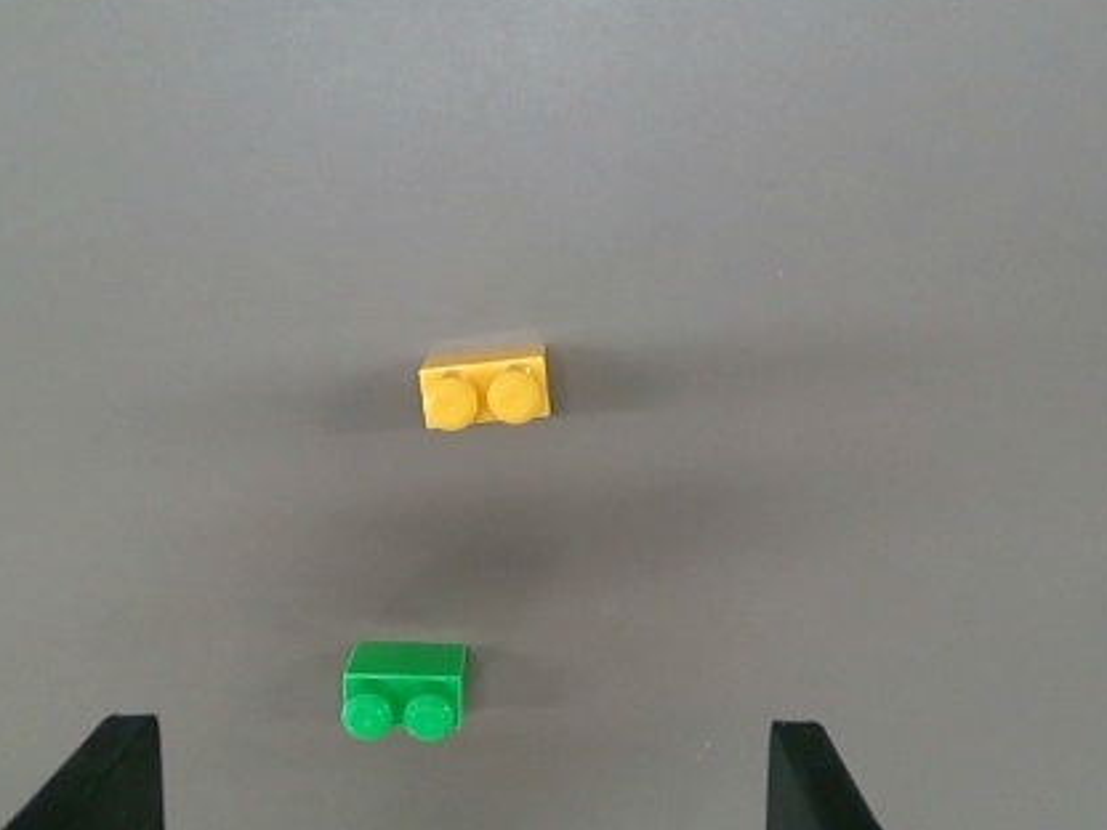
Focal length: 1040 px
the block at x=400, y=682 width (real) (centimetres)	6.3
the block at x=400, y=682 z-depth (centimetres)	54.5
